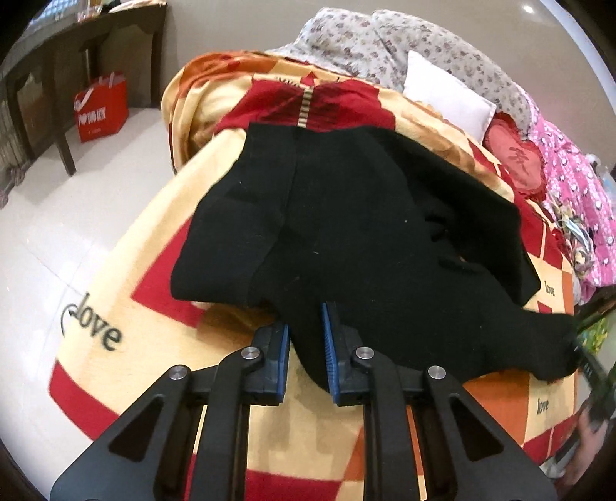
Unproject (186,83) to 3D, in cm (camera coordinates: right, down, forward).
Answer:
(-22.3, -31.7, 31.9)

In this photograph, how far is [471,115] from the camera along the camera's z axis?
1.925 ft

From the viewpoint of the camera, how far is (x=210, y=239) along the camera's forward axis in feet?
0.515

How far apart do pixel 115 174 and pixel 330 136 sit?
1098mm

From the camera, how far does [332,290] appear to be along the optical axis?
0.152 m

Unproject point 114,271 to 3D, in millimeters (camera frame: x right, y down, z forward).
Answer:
(-146, 14, 138)

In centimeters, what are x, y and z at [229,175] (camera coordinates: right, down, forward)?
(-7.2, -7.3, 20.8)

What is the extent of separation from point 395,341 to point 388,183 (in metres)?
0.133

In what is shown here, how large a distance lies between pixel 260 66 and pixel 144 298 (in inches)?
19.70

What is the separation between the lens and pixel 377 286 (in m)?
0.154

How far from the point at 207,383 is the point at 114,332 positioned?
0.110m

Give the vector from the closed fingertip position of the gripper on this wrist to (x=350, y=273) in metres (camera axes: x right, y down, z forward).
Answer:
(0.031, -0.021, 0.030)

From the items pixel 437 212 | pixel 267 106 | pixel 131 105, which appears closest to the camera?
pixel 437 212

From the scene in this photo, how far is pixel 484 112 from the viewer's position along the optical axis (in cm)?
59.4

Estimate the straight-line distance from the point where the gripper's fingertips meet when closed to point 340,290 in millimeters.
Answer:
34

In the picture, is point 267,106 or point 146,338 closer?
point 146,338

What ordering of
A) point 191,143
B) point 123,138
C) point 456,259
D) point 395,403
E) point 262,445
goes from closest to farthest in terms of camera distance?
point 395,403
point 262,445
point 456,259
point 191,143
point 123,138

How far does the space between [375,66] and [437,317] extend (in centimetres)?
87.6

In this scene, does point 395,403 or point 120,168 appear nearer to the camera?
point 395,403

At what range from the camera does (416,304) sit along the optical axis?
15.1 cm

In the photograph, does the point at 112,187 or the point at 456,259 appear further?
the point at 112,187

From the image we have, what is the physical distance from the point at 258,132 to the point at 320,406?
0.910 ft

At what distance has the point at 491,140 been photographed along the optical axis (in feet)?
2.127

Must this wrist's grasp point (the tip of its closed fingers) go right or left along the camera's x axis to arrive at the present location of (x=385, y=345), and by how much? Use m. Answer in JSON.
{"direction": "right", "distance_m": 0.052}

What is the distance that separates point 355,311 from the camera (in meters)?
0.145

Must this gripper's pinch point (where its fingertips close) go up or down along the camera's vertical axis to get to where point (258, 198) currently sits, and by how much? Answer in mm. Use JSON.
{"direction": "up", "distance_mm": 80}

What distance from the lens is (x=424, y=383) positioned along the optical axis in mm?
65
